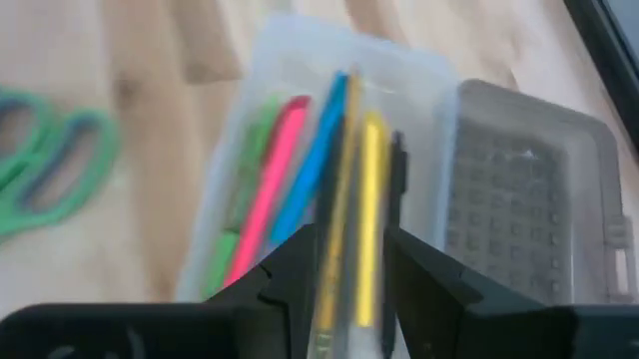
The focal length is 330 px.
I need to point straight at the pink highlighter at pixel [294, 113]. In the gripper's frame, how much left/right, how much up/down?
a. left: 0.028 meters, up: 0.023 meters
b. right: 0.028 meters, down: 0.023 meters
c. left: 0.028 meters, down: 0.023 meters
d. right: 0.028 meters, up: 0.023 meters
a
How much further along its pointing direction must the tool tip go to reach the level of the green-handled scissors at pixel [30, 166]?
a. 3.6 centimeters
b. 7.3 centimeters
b
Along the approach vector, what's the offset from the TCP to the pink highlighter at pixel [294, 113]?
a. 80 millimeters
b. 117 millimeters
b
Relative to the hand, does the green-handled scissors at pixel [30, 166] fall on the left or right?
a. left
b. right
a
